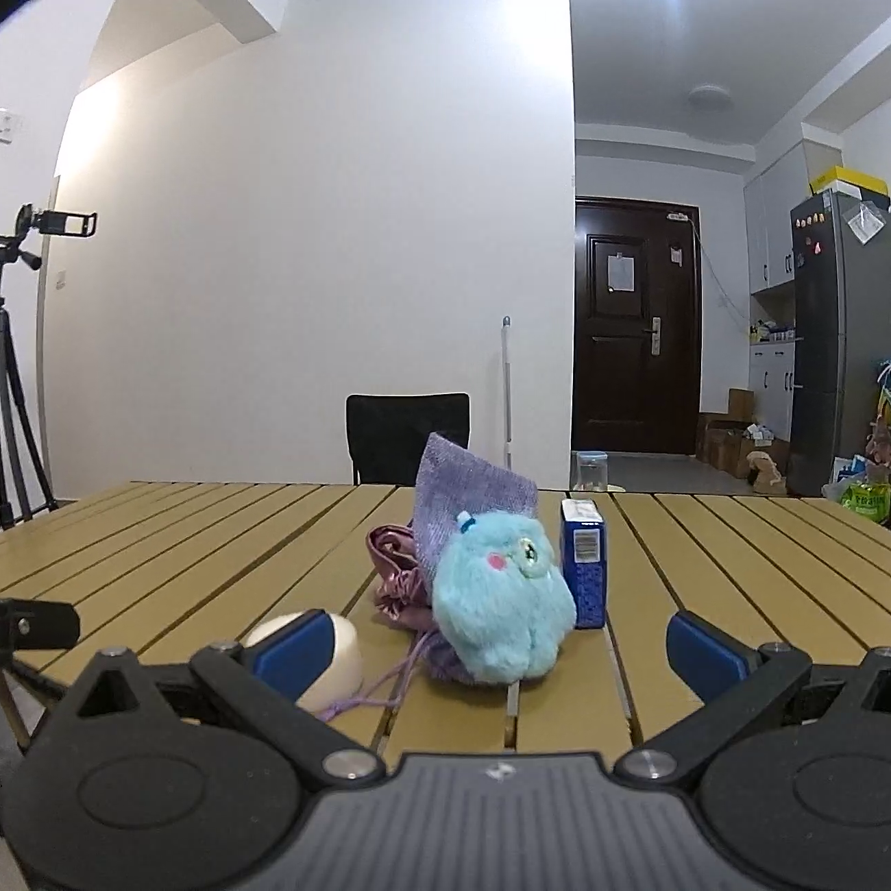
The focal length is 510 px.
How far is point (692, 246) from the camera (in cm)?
372.0
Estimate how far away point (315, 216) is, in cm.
171.3
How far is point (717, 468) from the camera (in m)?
3.651
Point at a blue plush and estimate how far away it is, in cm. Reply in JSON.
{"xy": [502, 601], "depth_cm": 23.0}
